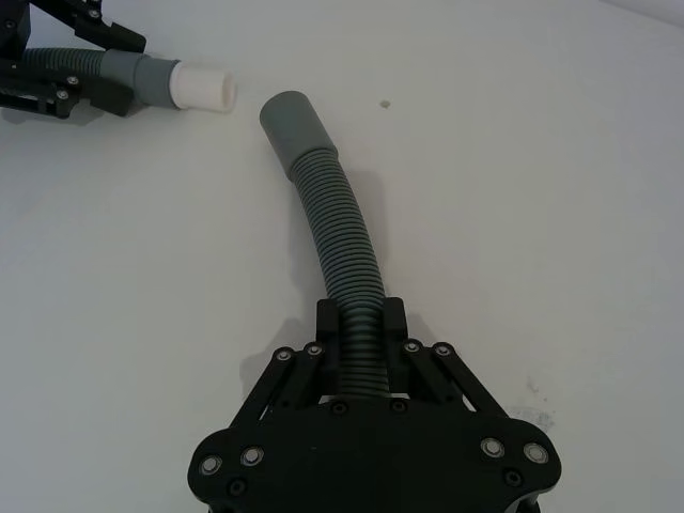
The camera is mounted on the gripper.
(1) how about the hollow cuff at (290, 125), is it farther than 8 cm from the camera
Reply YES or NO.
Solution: YES
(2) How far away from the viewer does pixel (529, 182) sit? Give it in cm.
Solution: Around 20.7 cm.
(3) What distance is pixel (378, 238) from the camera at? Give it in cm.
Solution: Roughly 19.7 cm from the viewpoint.
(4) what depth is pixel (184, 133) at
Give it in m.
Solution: Roughly 0.220 m.
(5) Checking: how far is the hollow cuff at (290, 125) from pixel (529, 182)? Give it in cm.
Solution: Estimated: 12.0 cm.
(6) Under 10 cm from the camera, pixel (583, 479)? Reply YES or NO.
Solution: NO
